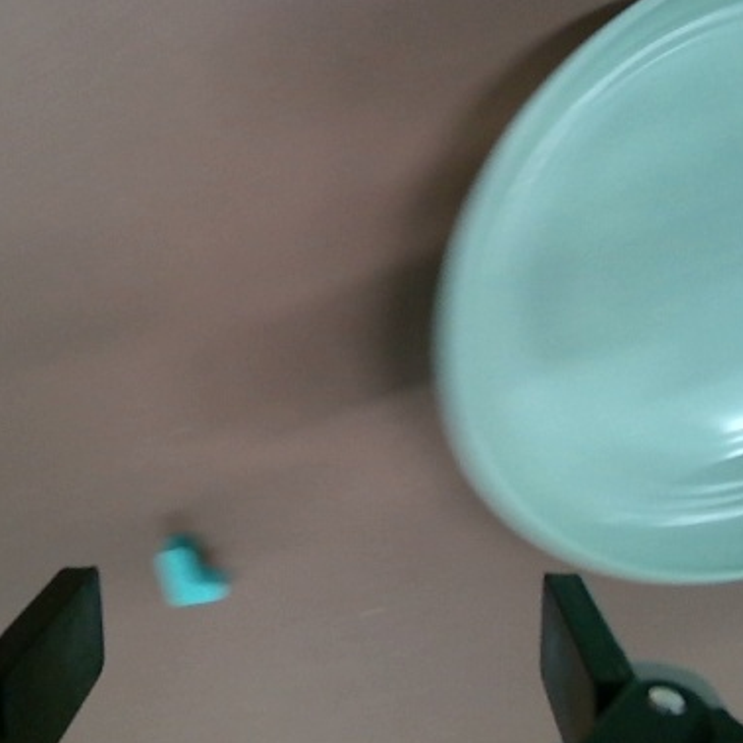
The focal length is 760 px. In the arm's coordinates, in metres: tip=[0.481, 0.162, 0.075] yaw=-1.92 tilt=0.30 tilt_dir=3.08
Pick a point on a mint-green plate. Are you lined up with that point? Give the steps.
Mint-green plate: at (667, 368)
Spot straight below the gripper: (318, 403)
Offset right in the image ~ 0.111 m
Offset up in the image ~ 0.007 m
Image right, in the arm's axes = (cos(yaw), sin(yaw)) = (cos(-1.92), sin(-1.92)) = (-0.342, -0.940)
Image up, in the arm's axes = (-sin(yaw), cos(yaw)) = (0.940, -0.342)
Move = offset right * image right + offset up * image up = 0.111 * (-0.342, -0.940) + 0.007 * (0.940, -0.342) = (-0.031, -0.107) m
Target = tip + move = (0.481, 0.162) + (-0.031, -0.107) = (0.450, 0.055) m
Length of the move = sqrt((-0.031)**2 + (-0.107)**2) = 0.111 m
Lined up (within 0.02 m)? 0.111 >= 0.02, so no
